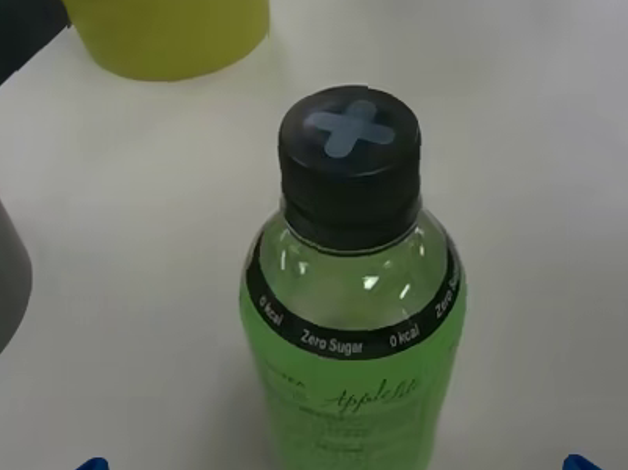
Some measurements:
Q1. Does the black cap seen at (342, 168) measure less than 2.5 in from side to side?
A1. Yes.

